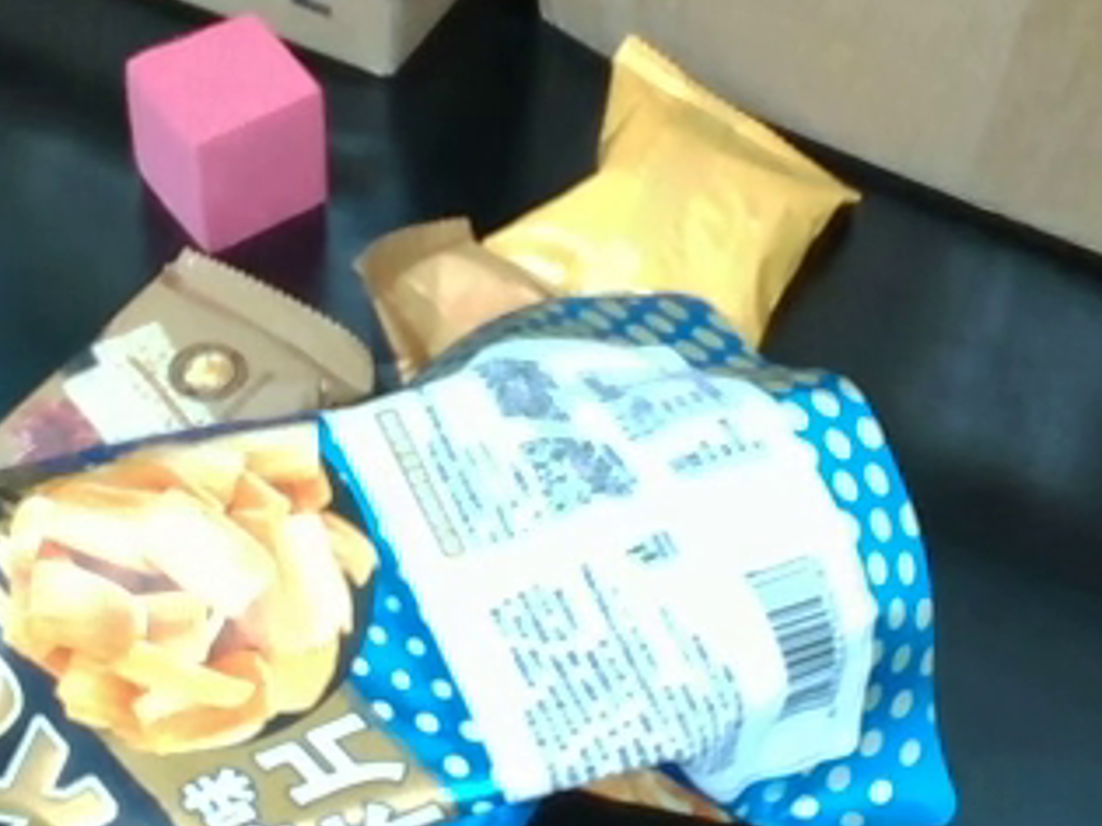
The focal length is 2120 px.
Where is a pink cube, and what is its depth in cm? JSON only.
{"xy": [229, 117], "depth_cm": 52.0}
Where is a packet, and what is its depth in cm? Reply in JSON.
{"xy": [134, 740], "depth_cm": 39.8}
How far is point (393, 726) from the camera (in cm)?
39.5
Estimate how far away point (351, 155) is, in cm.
56.5
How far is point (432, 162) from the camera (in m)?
0.564
